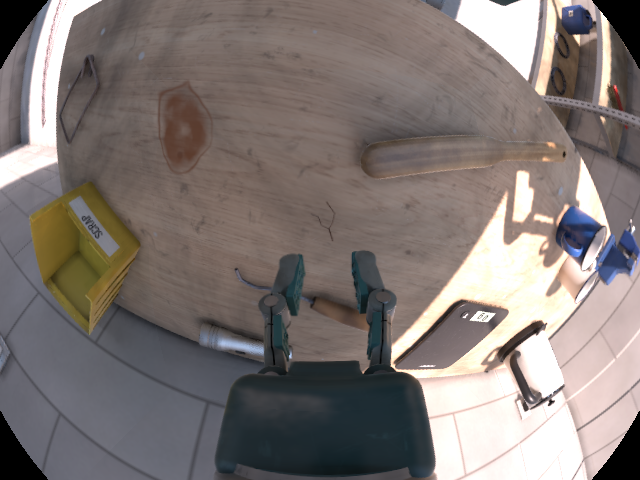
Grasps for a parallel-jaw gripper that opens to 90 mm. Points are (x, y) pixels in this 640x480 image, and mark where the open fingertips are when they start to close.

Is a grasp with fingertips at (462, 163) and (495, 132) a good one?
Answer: No

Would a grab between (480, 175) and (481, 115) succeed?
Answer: Yes

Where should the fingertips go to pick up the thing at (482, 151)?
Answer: [[476, 173], [481, 121]]

